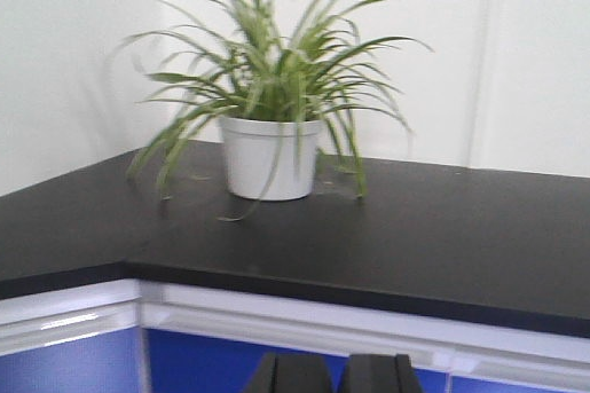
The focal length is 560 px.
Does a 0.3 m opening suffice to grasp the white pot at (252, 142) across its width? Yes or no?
Yes.

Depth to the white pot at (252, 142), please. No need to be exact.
Somewhere near 86 cm.

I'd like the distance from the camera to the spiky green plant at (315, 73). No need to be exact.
It's roughly 87 cm from the lens.

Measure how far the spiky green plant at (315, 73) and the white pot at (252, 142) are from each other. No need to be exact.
Estimated: 14 cm.

